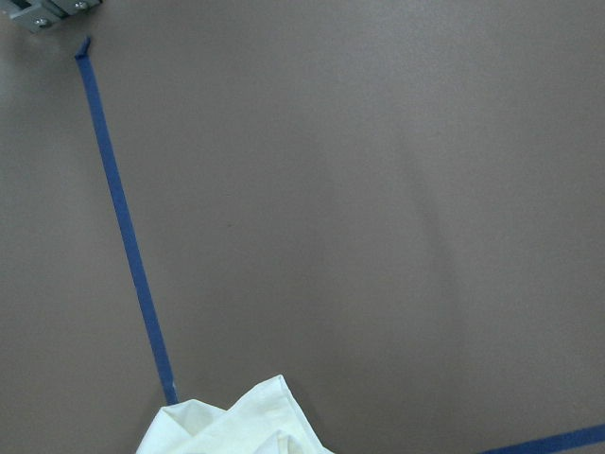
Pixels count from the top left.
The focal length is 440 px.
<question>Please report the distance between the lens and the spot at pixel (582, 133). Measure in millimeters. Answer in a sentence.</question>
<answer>The distance between the lens and the spot at pixel (582, 133) is 268 millimeters.</answer>
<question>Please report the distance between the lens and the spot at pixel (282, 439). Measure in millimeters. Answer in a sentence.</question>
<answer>The distance between the lens and the spot at pixel (282, 439) is 280 millimeters.</answer>
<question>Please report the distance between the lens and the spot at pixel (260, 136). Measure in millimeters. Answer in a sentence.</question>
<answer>The distance between the lens and the spot at pixel (260, 136) is 302 millimeters.</answer>
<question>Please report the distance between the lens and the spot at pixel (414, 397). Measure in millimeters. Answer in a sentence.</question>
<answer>The distance between the lens and the spot at pixel (414, 397) is 275 millimeters.</answer>
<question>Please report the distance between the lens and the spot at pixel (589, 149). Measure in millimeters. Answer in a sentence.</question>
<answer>The distance between the lens and the spot at pixel (589, 149) is 267 millimeters.</answer>
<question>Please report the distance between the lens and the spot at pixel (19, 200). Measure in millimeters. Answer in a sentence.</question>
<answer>The distance between the lens and the spot at pixel (19, 200) is 331 millimeters.</answer>
